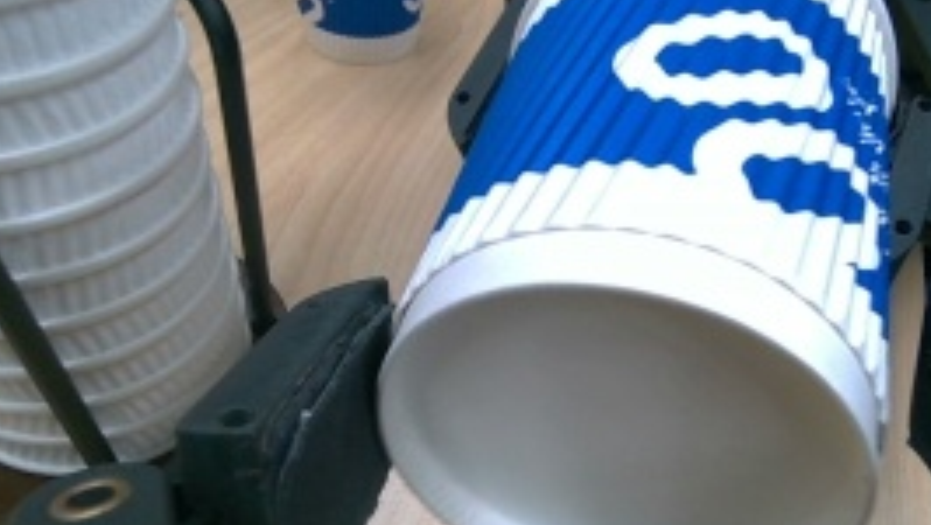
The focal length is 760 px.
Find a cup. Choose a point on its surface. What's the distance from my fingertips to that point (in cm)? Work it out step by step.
Where the fingertips would meet: pixel (639, 334), depth ~ 11.4 cm
Cup: pixel (631, 379), depth ~ 7.2 cm
Ahead = object depth - fingertip depth = 7.2 - 11.4 = -4.2 cm
Right of the fingertips ~ -0.4 cm
Down from the fingertips ~ 0.2 cm
Distance = sqrt(ahead**2 + right**2 + down**2) = sqrt((-4.2)**2 + (-0.4)**2 + 0.2**2) = 4.2 cm
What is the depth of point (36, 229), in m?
0.147
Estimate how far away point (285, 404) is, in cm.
7.0
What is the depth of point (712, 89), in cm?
8.0
